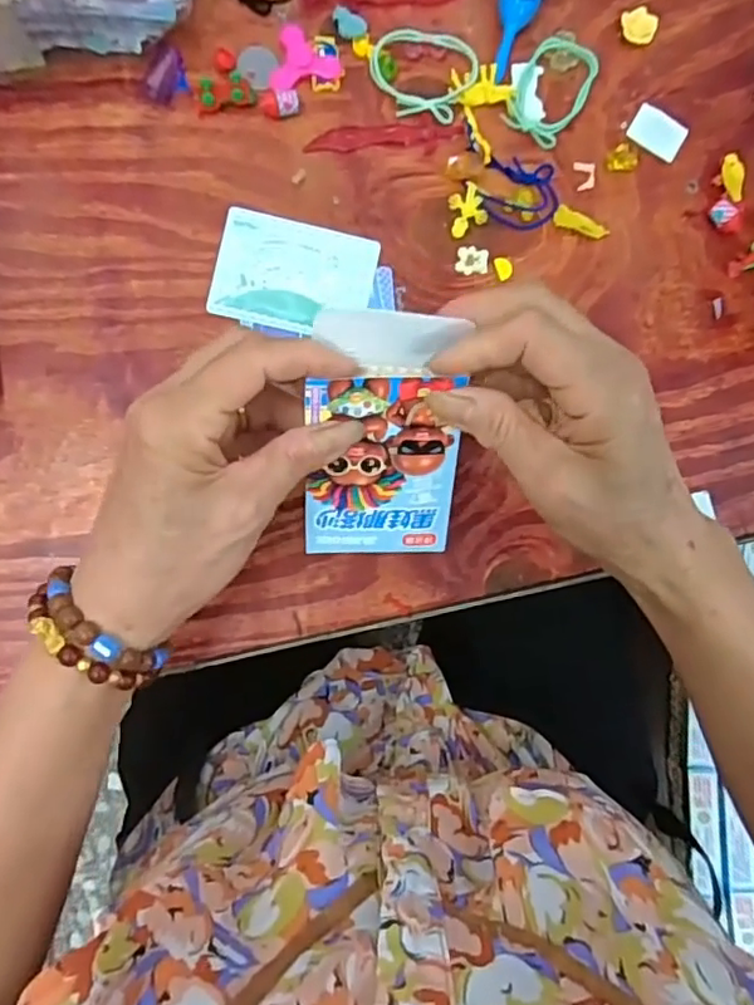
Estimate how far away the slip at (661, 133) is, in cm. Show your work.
Opposite edges: (633, 117), (681, 147)
Actual size: about 3.4 cm
Apparent size = sqrt((681 - 633)^2 + (147 - 117)^2) = 57 px
Focal length: about 700 px
Depth = focal length * actual size / apparent size = 700 * 3.4 / 57 = 41.8 cm
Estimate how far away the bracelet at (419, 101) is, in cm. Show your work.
Opposite edges: (368, 69), (479, 69)
Actual size: about 6.3 cm
Apparent size = 479 - 368 = 111 px
Depth = focal length * actual size / apparent size = 700 * 6.3 / 111 = 39.7 cm
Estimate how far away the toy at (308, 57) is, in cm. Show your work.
Opposite edges: (271, 73), (343, 73)
Actual size: about 4.1 cm
Apparent size = 343 - 271 = 72 px
Depth = focal length * actual size / apparent size = 700 * 4.1 / 72 = 39.9 cm
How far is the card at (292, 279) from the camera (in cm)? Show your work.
Opposite edges: (215, 260), (371, 296)
Actual size: about 8.9 cm
Apparent size = sqrt((371 - 215)^2 + (296 - 260)^2) = 160 px
Depth = focal length * actual size / apparent size = 700 * 8.9 / 160 = 38.9 cm
